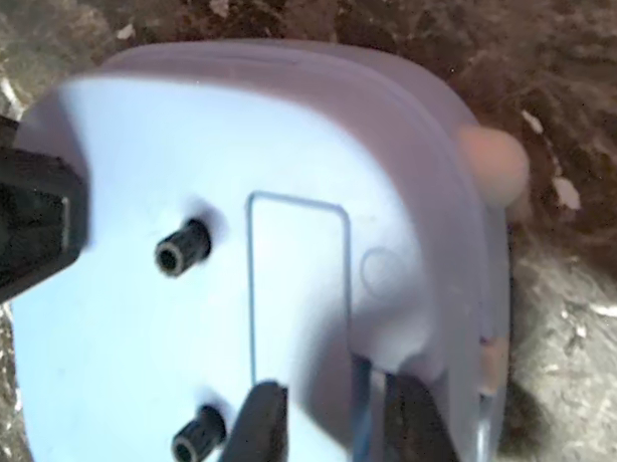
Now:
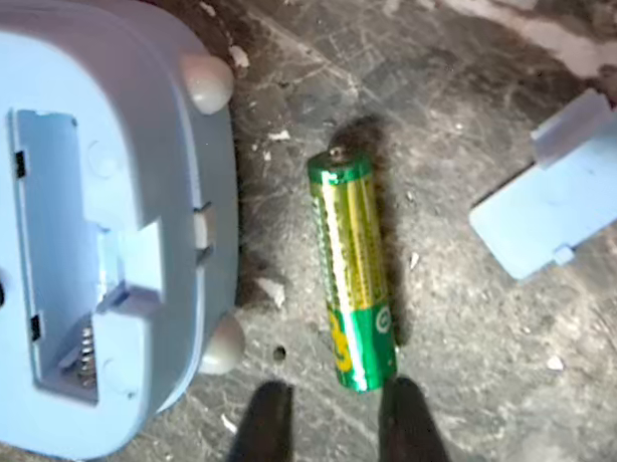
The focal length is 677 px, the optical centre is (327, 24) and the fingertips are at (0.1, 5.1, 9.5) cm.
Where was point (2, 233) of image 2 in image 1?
[230, 357]
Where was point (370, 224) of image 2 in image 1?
out of view
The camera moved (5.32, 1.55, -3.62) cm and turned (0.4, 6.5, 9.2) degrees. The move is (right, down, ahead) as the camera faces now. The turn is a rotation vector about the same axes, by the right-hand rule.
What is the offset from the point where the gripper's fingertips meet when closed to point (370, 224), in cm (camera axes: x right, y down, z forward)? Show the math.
In image 1: out of view, so can't triangulate
Depth by eye ≈ 14.4 cm
Right of the camera ≈ 0.9 cm
Down from the camera ≈ 4.0 cm
Offset = (right, down, depth) - fingertips = (0.9, 4.0, 14.4) - (0.1, 5.1, 9.5) = (0.8, -1.1, 4.9) cm
Is that point where the fingertips would close? no
